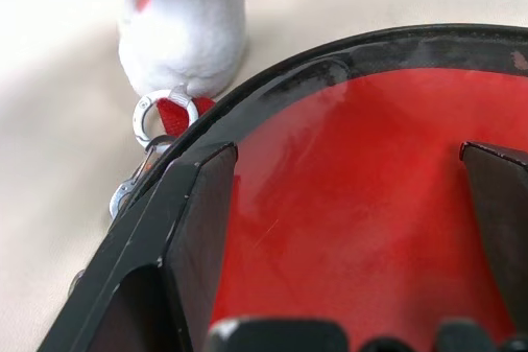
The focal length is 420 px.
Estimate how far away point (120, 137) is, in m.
0.153
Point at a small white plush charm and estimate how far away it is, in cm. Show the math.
Pixel: (183, 9)
Edges: (122, 9), (244, 9)
Span in pixels = 244 − 122 = 122 px
Real span ≈ 4.1 cm
Distance = focal length × real span / span in pixels = 420 × 4.1 / 122 = 14.1 cm
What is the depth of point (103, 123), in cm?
15.8
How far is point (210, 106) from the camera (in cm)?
14.3
